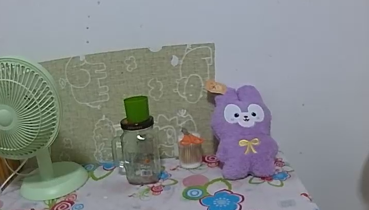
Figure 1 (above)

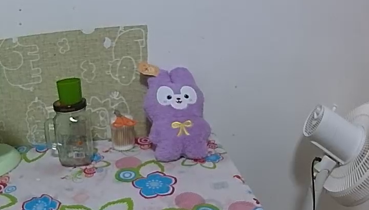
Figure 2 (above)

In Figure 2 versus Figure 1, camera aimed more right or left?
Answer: right
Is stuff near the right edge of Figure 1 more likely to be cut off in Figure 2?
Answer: no
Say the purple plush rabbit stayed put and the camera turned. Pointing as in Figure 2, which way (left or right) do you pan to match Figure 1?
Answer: left
